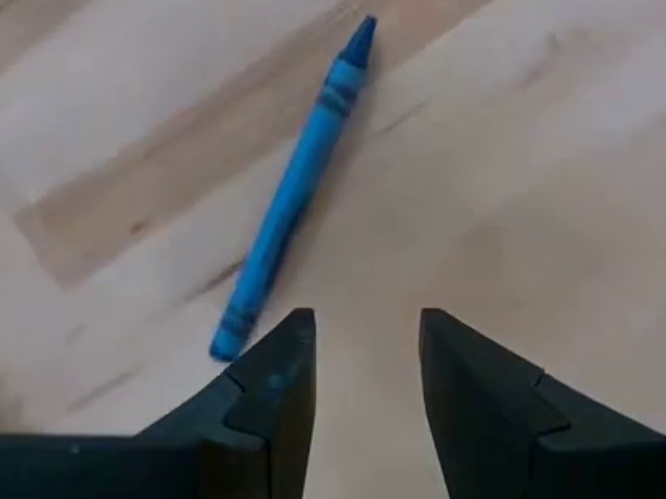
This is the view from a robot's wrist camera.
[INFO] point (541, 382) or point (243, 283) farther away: point (243, 283)
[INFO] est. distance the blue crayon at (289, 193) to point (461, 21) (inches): 2.3
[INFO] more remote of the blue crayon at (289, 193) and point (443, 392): blue crayon at (289, 193)
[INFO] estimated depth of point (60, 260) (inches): 5.6
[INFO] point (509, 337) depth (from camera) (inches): 5.3
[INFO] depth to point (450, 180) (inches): 5.1
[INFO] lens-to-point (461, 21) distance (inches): 4.8
